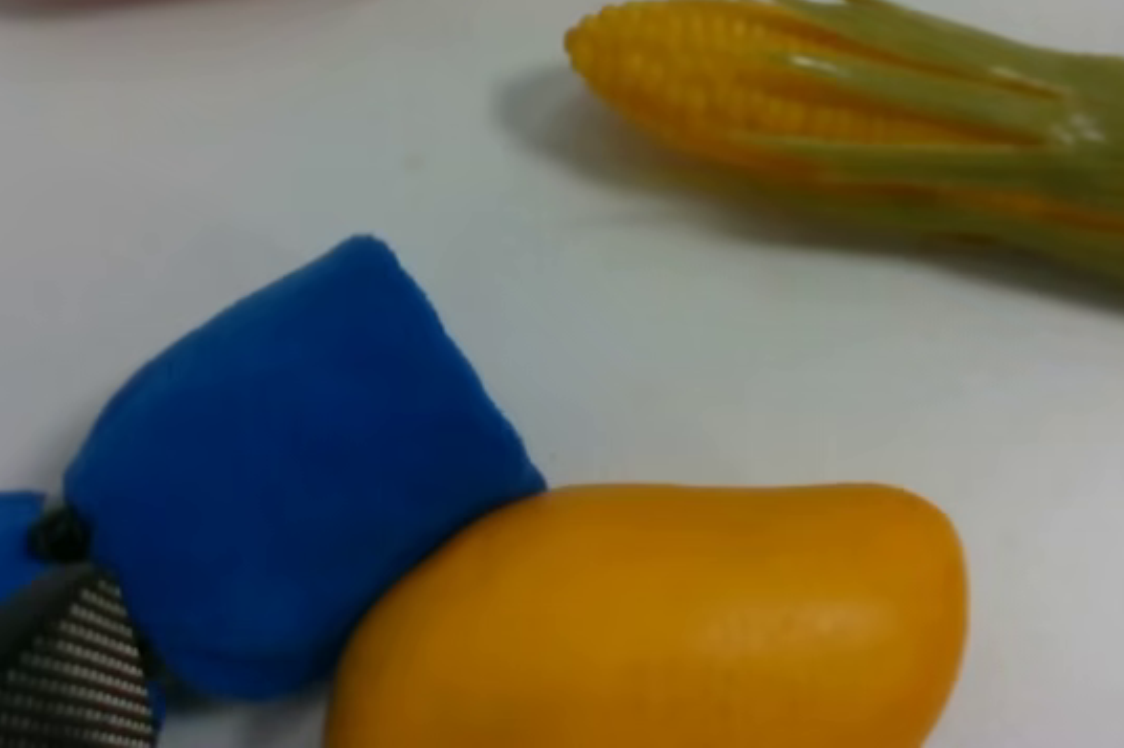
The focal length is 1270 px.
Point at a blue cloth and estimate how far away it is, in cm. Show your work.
Location: (296, 453)
Edges: (194, 331), (373, 600)
Apparent span = sqrt((373 - 194)^2 + (600 - 331)^2) = 323 px
True span: about 6.2 cm
Distance = focal length * true span / apparent span = 1270 * 6.2 / 323 = 24.4 cm
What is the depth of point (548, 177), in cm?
31.2
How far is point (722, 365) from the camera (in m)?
0.30
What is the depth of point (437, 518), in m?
0.24
